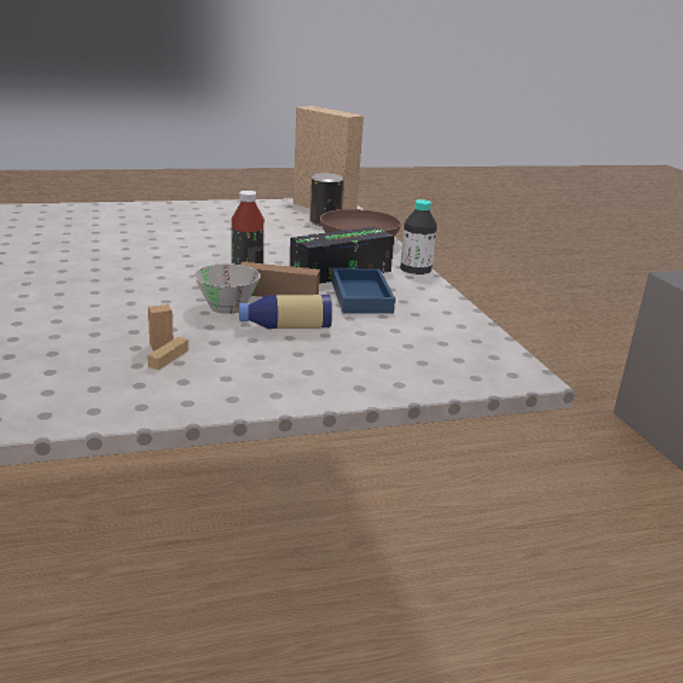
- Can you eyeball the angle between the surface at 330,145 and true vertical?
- About 0 deg
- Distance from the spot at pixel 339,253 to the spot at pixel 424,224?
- About 18.0 cm
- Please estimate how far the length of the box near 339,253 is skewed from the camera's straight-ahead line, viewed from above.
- About 55 deg
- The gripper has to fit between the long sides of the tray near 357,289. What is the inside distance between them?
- About 7.7 cm
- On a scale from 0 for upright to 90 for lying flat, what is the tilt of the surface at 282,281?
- About 0 deg
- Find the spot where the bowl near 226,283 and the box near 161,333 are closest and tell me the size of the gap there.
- About 10.7 cm
